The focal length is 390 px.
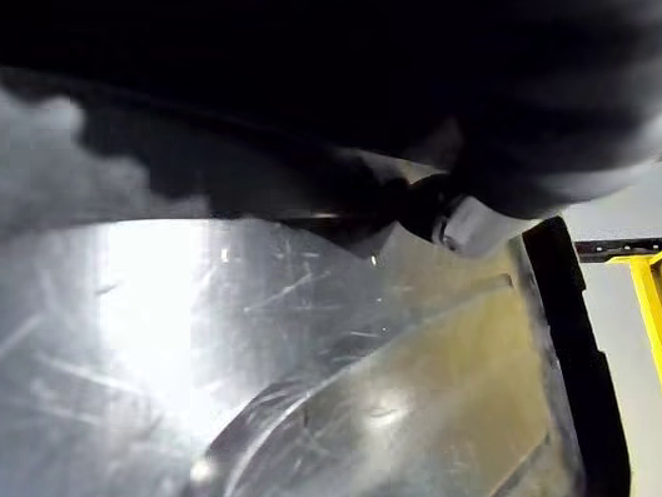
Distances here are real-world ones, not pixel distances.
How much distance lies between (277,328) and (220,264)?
0.018 meters

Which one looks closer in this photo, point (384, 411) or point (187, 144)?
point (187, 144)

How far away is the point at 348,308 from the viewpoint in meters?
0.096

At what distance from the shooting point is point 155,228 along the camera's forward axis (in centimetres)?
6.8

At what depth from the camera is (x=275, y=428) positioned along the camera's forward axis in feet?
0.242

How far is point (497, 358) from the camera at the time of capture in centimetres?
14.5

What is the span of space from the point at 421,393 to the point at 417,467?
0.019m

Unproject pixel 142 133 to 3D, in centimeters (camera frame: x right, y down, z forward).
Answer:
(-3.4, -2.0, 7.0)

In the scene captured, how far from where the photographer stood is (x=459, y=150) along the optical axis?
75mm

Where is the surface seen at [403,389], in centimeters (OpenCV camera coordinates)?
(2.0, 3.9, 10.5)

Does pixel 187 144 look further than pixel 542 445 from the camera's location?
No

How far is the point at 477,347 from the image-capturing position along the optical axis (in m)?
0.137

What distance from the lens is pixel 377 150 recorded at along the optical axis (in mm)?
92

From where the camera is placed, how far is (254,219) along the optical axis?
82 mm

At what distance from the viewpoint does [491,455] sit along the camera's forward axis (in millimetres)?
127

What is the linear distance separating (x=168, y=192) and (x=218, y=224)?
0.035 feet

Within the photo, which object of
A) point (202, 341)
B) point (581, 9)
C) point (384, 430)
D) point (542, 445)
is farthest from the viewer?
point (542, 445)

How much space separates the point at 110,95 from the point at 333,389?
7.2 centimetres

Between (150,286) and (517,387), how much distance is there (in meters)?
0.142

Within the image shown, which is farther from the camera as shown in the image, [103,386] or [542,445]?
[542,445]

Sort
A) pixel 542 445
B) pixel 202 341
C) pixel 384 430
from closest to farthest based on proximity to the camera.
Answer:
pixel 202 341
pixel 384 430
pixel 542 445

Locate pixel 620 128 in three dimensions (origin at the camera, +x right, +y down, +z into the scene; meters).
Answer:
(0.037, -0.015, 0.052)

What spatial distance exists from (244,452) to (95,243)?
0.044 metres
